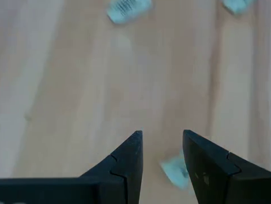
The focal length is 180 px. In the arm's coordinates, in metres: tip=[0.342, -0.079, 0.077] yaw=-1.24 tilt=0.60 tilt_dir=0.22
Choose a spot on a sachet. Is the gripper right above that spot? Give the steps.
Sachet: pixel (175, 169)
Where the gripper would land: (149, 142)
Error right in the image ≈ 0.027 m
Error up in the image ≈ -0.027 m
Image right, in the arm's axes = (cos(yaw), sin(yaw)) = (cos(-1.24), sin(-1.24)) = (0.325, -0.946)
Image up, in the arm's axes = (-sin(yaw), cos(yaw)) = (0.946, 0.325)
Move = error right × image right + error up × image up = 0.027 × (0.325, -0.946) + (-0.027) × (0.946, 0.325) = (-0.017, -0.034) m
Target = tip + move = (0.342, -0.079) + (-0.017, -0.034) = (0.325, -0.113) m
Distance to move = √((-0.017)² + (-0.034)²) = 0.038 m
Lined up (within 0.02 m)? 0.038 ≥ 0.02, so no
